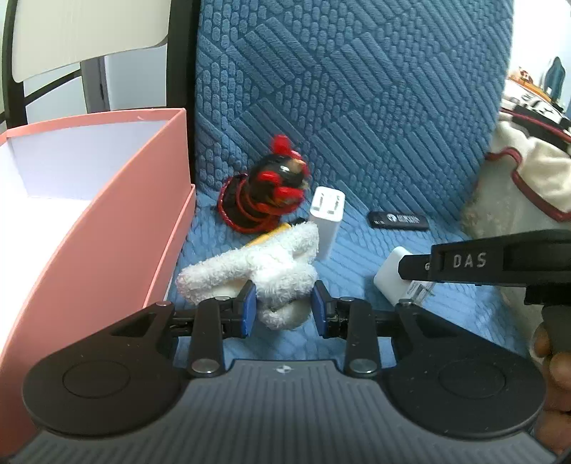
What is the distance between the camera and pixel (324, 53)? (in cm) Round it. Say it as you would aloud.
Twenty-one centimetres
what is distance of pixel (236, 128) to the camera
(in cm) Round it. Say it as you would aloud.
Twenty-five centimetres
Distance of pixel (324, 53) relative to pixel (449, 166)? (in cm) Round it. Say it as you would aloud.
Twenty centimetres
